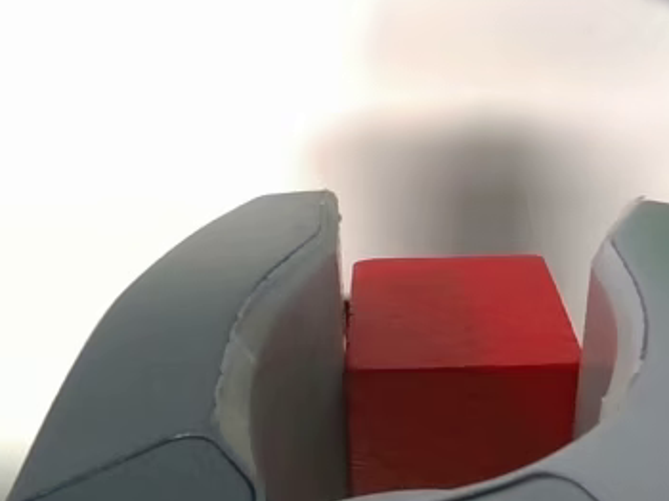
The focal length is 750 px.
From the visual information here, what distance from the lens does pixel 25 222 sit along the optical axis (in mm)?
272

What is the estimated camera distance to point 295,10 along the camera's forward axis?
234mm

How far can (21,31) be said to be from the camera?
241 millimetres

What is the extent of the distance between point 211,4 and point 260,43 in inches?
0.75

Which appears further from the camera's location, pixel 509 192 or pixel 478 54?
pixel 509 192

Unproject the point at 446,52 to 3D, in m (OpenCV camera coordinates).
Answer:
(0.035, -0.063, 0.237)

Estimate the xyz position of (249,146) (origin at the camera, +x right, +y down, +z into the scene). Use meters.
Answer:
(-0.029, -0.035, 0.255)

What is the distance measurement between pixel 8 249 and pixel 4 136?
4.4cm

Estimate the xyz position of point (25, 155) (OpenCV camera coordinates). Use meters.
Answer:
(-0.107, -0.033, 0.260)

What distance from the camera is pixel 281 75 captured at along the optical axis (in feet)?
0.80

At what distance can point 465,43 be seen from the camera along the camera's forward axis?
23.6 centimetres

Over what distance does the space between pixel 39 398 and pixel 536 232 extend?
0.21 meters

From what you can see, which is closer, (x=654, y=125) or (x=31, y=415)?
(x=654, y=125)

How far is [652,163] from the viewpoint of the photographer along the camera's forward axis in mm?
250

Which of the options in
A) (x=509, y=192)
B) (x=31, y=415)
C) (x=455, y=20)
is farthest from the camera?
(x=31, y=415)

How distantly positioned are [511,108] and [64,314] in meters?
0.18

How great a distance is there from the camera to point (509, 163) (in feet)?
0.83

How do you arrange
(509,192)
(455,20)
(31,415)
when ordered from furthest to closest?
(31,415) > (509,192) > (455,20)

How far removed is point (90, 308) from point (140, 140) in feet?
0.24

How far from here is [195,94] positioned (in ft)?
0.81

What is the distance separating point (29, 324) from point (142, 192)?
0.251ft

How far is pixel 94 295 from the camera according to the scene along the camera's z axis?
0.932ft
